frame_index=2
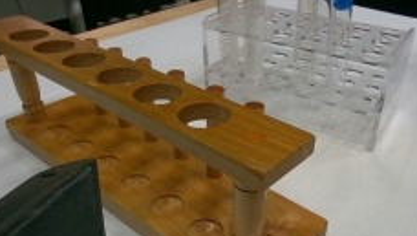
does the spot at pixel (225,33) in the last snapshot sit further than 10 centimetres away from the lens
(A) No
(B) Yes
B

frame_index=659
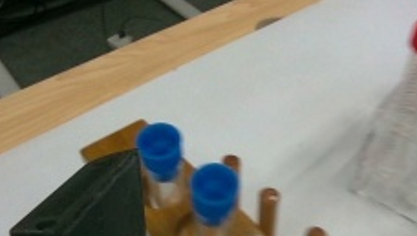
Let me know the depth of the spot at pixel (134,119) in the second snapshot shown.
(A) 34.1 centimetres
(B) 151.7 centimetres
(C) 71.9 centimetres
A

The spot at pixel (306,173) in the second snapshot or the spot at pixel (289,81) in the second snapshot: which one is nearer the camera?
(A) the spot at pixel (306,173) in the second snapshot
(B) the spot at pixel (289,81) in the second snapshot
A

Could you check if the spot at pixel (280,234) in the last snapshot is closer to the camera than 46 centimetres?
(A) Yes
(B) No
A

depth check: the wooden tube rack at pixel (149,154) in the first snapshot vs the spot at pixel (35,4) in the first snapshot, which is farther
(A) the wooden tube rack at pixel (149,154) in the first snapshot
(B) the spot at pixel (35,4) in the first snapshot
B

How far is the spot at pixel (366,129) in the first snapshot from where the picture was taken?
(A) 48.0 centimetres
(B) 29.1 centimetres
B

